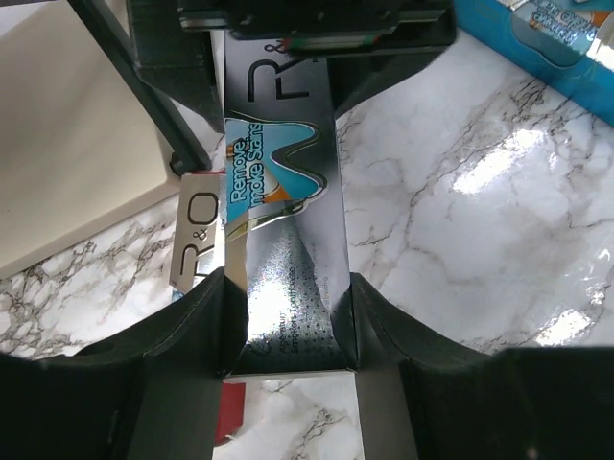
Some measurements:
Query: What's the distance to the point at <260, 323> from the camera position?
Result: ~12.7 centimetres
Query: How much distance separates the camera from the point at <280, 404>?
Result: ~27.7 centimetres
Query: Which one is closer to the lens, the point at <3, 158> or the point at <549, 133>, in this image?
Result: The point at <549, 133>
Query: Give the depth of the point at <222, 245> relative to the camera.
Result: ~26.0 centimetres
Query: Ranking the point at <74, 370> and the point at <444, 297> by distance from the camera, which comes out farther?
Result: The point at <444, 297>
